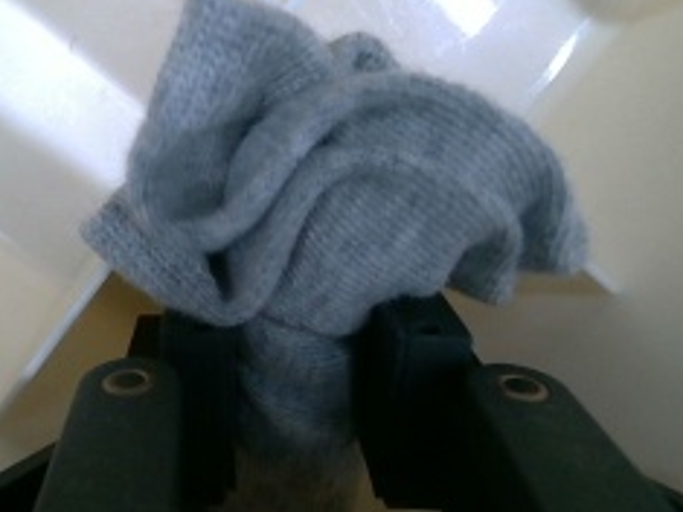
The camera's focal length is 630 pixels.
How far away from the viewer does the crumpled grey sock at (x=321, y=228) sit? Roughly 76 millimetres.
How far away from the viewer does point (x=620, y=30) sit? Roughly 129 millimetres.
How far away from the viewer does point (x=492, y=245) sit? Roughly 80 millimetres.
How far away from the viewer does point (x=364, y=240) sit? Roughly 76 millimetres.
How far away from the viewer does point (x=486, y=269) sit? Roughly 82 millimetres.
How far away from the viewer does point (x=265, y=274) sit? Roughly 76 millimetres.
